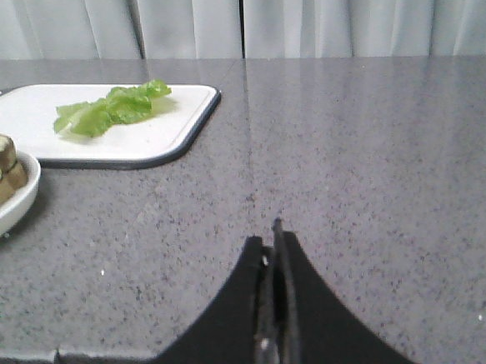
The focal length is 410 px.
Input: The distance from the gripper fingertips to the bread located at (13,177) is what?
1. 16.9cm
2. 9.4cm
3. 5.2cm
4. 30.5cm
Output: 4. 30.5cm
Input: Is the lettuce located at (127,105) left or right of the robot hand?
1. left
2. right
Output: 1. left
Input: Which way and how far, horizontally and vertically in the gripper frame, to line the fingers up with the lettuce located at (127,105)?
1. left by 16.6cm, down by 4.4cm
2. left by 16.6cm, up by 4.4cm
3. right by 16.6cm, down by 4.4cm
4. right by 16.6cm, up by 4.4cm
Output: 1. left by 16.6cm, down by 4.4cm
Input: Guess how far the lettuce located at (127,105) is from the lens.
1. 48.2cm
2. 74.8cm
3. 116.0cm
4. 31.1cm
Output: 1. 48.2cm
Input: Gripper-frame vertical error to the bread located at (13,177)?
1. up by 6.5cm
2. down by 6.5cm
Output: 2. down by 6.5cm
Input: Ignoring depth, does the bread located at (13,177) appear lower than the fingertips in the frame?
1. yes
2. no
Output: 2. no
